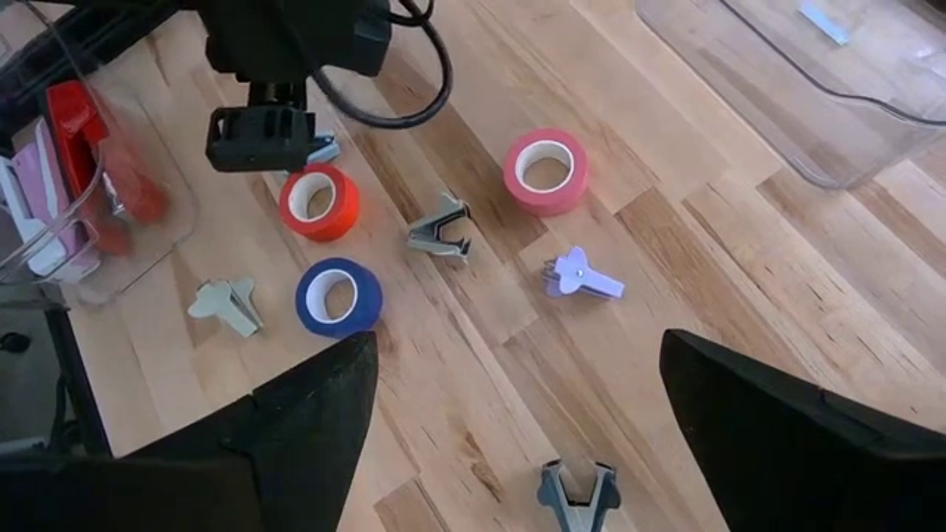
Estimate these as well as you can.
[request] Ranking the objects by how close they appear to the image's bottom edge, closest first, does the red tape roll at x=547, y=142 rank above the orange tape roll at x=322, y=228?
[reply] No.
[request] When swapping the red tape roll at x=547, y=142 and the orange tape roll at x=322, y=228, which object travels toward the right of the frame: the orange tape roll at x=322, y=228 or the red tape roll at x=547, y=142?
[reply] The orange tape roll.
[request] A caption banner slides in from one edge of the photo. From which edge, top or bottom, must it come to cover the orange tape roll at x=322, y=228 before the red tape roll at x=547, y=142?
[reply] Bottom.
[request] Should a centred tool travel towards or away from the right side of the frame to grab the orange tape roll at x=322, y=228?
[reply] Away from.
